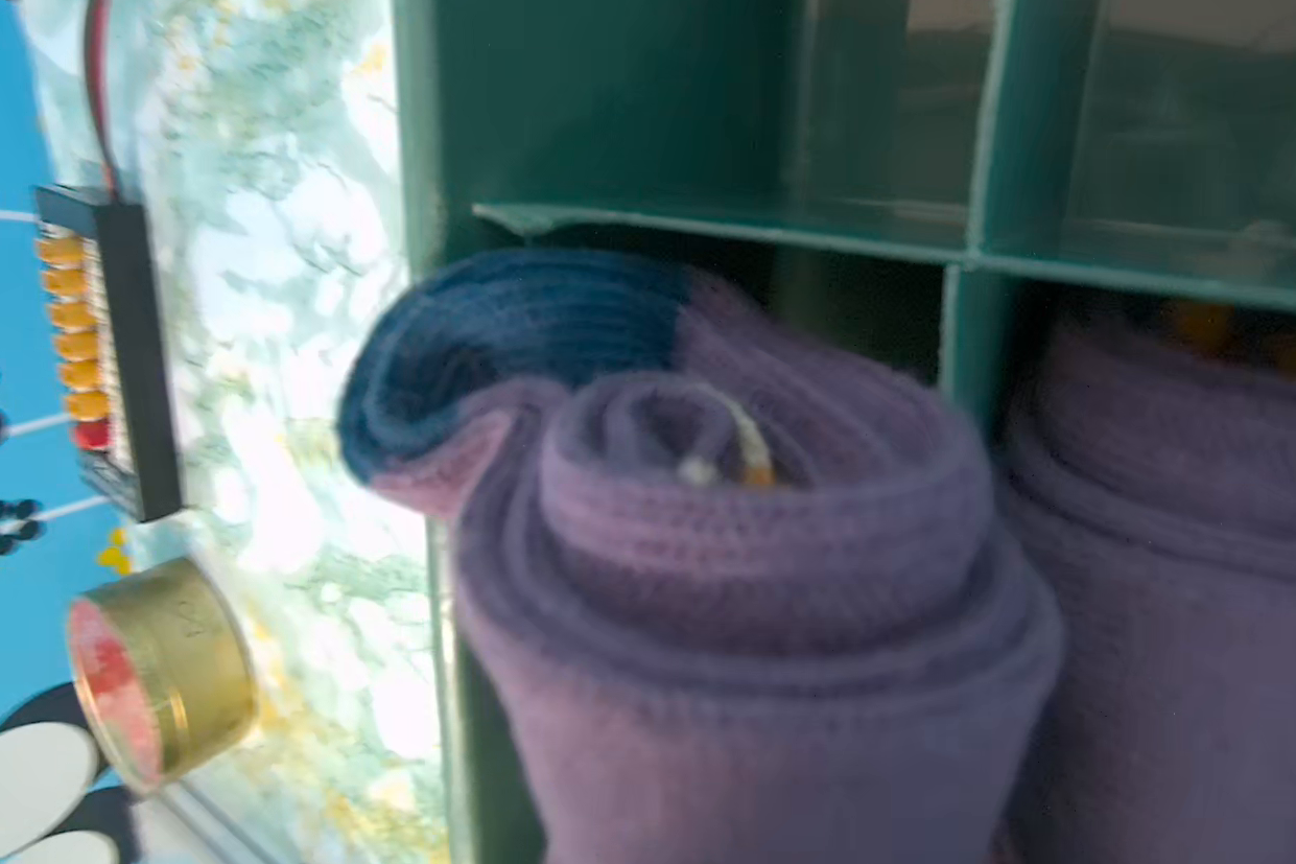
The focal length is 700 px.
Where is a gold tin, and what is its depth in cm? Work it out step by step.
Location: (151, 633)
Edge pixels: (116, 581), (205, 759)
Span in the image = sqrt((205 - 116)**2 + (759 - 581)**2) = 199 px
True span ~ 9.2 cm
Distance = focal length * true span / span in the image = 700 * 9.2 / 199 = 32.4 cm
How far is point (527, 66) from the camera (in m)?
0.085
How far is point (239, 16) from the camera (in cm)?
24.8
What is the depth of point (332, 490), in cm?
27.7
